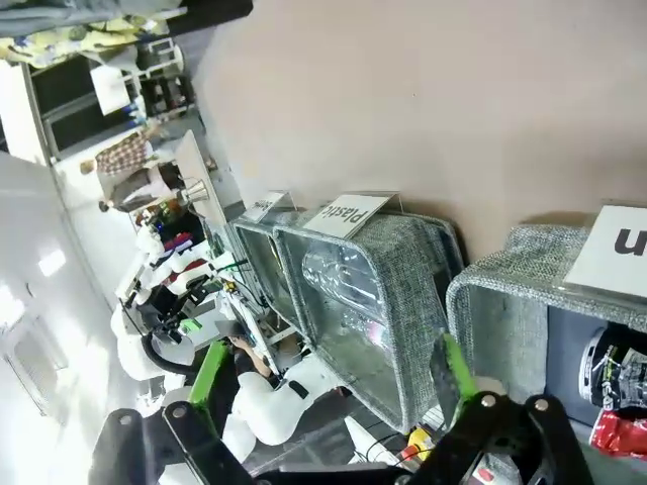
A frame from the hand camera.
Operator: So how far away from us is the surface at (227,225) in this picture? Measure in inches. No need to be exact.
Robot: 74 inches
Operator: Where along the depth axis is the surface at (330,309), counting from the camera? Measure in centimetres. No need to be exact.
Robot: 61 centimetres
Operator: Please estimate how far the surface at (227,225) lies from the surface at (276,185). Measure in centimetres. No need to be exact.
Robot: 125 centimetres
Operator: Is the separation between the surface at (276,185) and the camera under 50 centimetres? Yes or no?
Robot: no
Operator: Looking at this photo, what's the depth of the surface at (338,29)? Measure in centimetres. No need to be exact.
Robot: 34 centimetres
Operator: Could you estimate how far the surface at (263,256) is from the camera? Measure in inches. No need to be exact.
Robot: 31 inches
